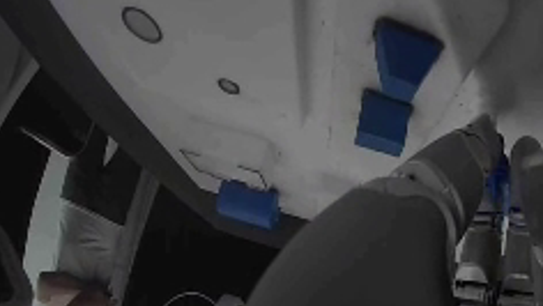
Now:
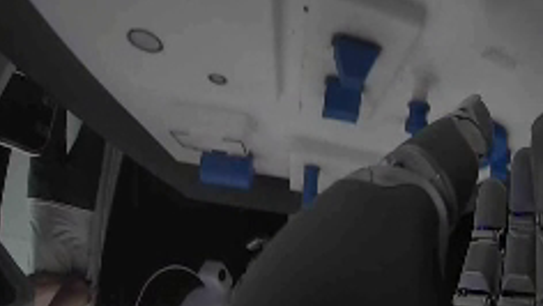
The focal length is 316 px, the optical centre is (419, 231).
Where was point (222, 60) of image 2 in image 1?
[233, 63]
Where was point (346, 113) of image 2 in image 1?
[387, 144]
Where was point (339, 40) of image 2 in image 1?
[384, 28]
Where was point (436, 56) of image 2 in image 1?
[512, 71]
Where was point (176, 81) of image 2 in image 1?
[183, 86]
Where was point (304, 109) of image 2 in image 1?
[334, 137]
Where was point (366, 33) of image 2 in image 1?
[423, 19]
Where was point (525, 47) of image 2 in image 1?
out of view
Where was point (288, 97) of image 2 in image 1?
[316, 121]
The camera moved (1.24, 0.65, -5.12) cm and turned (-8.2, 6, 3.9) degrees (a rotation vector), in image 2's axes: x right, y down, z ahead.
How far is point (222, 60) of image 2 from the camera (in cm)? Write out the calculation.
In image 1: (233, 63)
Lens distortion: too large to triangulate
Depth by eye ≈ 15.5 cm
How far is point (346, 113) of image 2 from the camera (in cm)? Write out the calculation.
In image 1: (387, 144)
Lens distortion: too large to triangulate
Depth by eye ≈ 17.9 cm
